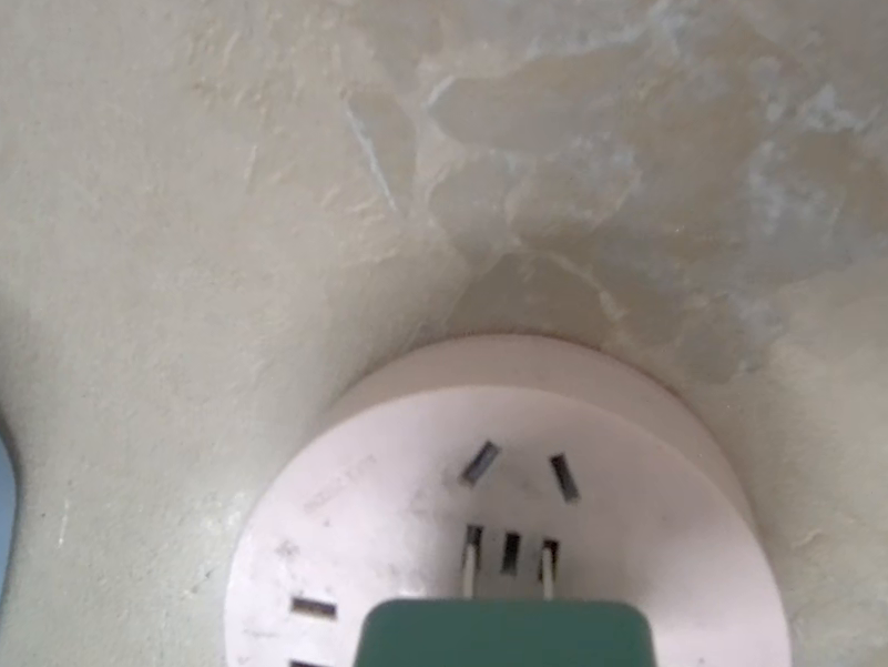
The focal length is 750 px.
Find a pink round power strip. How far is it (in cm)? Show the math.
Location: (721, 579)
Opposite edges: (237, 541), (776, 582)
Apparent size = √((776 - 237)² + (582 - 541)²) = 541 px
Real size ≈ 9.2 cm
Depth = focal length · real size / apparent size = 750 · 9.2 / 541 = 12.8 cm
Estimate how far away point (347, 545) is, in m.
0.128
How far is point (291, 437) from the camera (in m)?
0.155
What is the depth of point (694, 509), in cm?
12.1
